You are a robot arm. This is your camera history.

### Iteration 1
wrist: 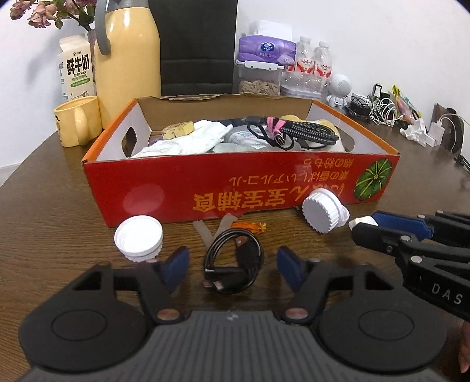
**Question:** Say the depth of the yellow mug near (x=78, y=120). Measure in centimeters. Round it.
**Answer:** 28

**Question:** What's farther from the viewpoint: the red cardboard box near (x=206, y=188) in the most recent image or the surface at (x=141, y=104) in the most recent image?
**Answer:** surface at (x=141, y=104) in the most recent image

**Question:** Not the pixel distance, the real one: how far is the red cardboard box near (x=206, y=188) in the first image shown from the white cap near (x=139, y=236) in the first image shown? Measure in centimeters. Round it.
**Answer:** 7


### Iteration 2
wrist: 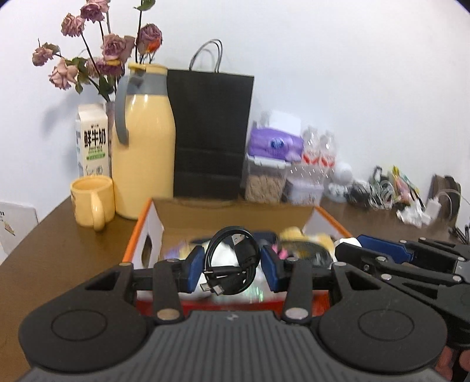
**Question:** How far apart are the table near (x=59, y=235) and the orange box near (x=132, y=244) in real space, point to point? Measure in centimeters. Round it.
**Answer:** 23

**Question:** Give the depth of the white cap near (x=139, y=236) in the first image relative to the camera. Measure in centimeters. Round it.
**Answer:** 16

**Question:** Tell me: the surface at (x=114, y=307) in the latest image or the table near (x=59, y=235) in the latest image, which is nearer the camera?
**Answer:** surface at (x=114, y=307) in the latest image

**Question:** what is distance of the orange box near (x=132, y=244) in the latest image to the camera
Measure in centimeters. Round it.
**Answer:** 24

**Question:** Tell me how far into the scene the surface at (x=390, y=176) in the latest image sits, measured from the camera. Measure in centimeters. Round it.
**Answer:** 73

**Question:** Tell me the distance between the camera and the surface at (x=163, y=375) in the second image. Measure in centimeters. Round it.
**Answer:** 3

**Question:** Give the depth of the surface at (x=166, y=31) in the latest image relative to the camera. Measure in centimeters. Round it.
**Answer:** 49

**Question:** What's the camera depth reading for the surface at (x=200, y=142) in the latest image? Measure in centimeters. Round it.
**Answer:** 53

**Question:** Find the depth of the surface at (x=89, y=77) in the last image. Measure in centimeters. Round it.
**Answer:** 41

